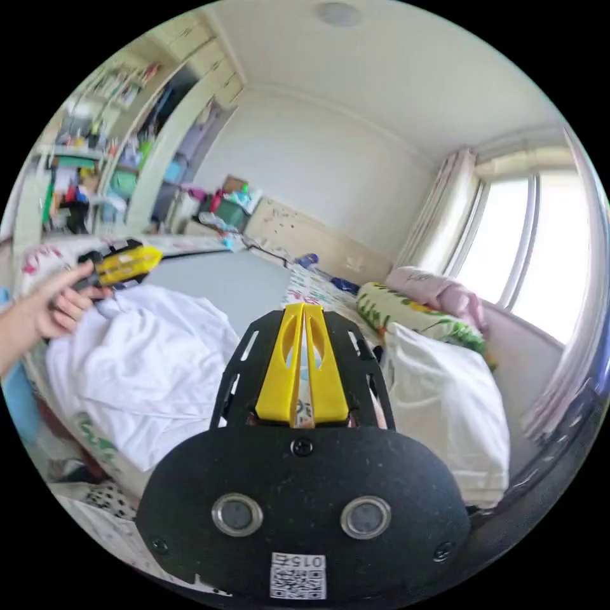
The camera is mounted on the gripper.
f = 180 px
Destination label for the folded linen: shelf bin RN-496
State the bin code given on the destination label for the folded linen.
The folded linen should go to bin RN-496.
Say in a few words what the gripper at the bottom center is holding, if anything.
Nothing visible between its jaws.
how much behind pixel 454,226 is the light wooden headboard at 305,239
around 1.13 metres
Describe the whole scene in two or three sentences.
A fisheye view shows a bedroom with a bed covered in rumpled white fabric, a grey area and some pillows, beside a bright window with pale curtains. Cluttered shelves line the left side, where a hand holds a black device with yellow jaws. A similar black-and-yellow gripper fills the bottom center.
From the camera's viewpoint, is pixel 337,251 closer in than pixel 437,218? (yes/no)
no
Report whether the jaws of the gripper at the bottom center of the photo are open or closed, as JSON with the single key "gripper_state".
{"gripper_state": "closed"}
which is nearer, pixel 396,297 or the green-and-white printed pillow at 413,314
the green-and-white printed pillow at 413,314
